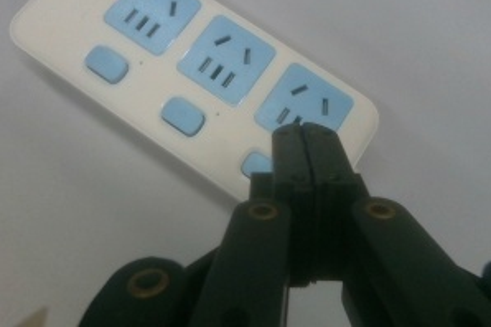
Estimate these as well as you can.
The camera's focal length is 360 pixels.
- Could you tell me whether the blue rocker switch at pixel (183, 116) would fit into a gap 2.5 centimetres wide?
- yes
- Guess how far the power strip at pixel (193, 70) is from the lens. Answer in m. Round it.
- That's 0.16 metres.
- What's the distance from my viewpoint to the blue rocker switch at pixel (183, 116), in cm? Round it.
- 15 centimetres, roughly.
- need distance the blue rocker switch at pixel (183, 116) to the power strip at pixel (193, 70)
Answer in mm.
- It comes to 22 millimetres.
